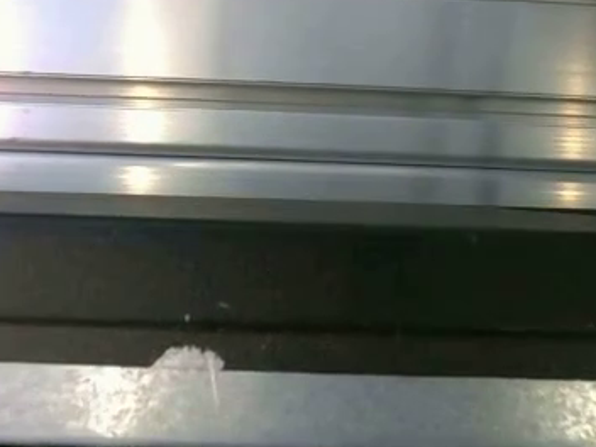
Input: Estimate the distance between the camera and the slatted counter seen at x=339, y=14. Reply in plain English.
Output: The slatted counter seen at x=339, y=14 sits 23 cm from the camera.
Input: How far does the camera sit from the spot at x=588, y=100? Reply in plain English.
Output: In this image, the depth of the spot at x=588, y=100 is roughly 23 cm.
Input: Camera-to-spot at x=302, y=61 range? Reply in plain English.
Output: Looking through the camera, the spot at x=302, y=61 is about 23 cm away.
Input: Tell me how far into the scene the spot at x=121, y=92 sits, measured from the camera. Reply in plain English.
Output: Seen from the camera, the spot at x=121, y=92 lies at a depth of 23 cm.
Input: If you measured from the camera, would the spot at x=451, y=182 or the spot at x=156, y=339 be closer? Reply in plain English.
Output: Between the spot at x=451, y=182 and the spot at x=156, y=339, the lens is nearest to the spot at x=156, y=339.
